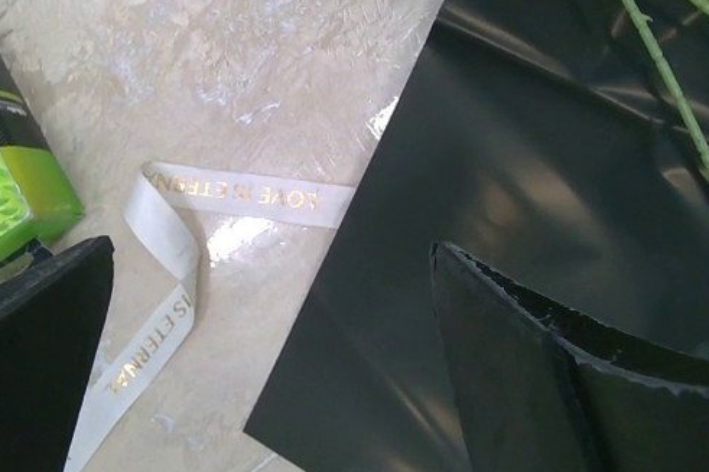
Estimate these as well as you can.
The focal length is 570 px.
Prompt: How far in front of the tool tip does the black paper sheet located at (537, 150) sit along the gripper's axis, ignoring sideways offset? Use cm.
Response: Around 12.4 centimetres

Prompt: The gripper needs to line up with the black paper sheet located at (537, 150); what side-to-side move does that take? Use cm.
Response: Right: 13.7 centimetres

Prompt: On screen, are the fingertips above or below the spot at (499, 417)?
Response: Above

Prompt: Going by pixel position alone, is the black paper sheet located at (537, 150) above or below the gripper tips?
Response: Above

